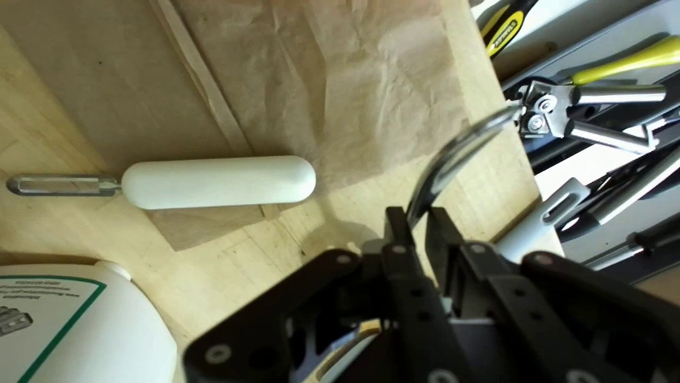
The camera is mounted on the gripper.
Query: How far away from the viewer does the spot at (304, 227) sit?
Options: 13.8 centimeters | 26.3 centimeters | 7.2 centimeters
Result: 26.3 centimeters
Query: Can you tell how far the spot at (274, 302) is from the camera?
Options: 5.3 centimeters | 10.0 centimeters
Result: 10.0 centimeters
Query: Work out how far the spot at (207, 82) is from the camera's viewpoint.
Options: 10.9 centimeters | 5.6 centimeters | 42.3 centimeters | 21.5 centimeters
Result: 21.5 centimeters
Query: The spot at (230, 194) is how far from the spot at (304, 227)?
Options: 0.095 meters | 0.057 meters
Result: 0.057 meters
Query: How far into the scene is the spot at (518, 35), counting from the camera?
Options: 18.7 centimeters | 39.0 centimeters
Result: 39.0 centimeters
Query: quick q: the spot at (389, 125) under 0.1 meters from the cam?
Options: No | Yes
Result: No
